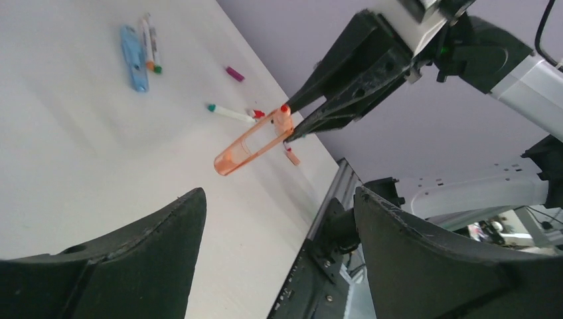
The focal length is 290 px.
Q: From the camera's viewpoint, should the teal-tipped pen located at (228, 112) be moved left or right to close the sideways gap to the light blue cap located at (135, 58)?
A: Left.
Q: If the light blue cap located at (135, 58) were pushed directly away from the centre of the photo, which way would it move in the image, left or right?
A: Left.
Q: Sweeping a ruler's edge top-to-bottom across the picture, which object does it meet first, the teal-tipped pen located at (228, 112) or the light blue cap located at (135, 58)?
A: The light blue cap.
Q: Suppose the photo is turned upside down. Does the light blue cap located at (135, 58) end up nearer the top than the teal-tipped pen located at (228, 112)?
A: No.
